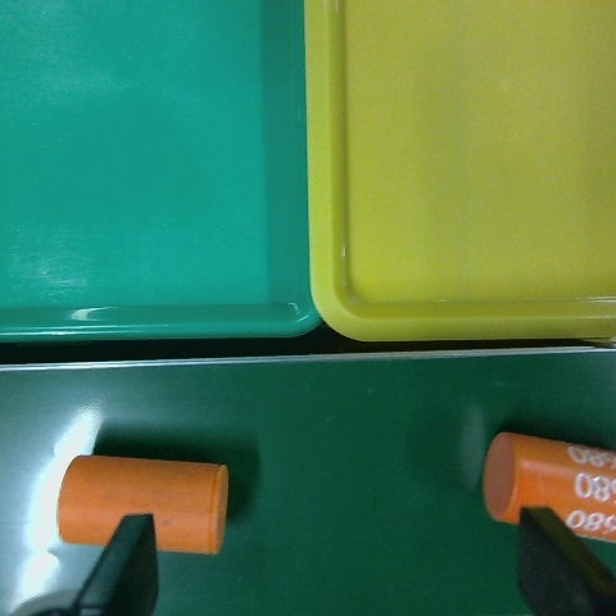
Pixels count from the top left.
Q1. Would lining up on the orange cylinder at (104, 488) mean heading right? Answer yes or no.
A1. No.

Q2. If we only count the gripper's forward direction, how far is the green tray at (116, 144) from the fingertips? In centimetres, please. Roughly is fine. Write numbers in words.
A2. Twenty-five centimetres.

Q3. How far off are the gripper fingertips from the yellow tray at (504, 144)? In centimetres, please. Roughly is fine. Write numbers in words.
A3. Thirty-one centimetres.

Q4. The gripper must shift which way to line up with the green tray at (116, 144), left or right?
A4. Left.

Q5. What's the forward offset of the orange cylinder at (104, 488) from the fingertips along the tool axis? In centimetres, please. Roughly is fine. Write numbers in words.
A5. Fourteen centimetres.

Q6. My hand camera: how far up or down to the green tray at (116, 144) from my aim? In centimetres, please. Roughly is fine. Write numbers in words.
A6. Fourteen centimetres up.

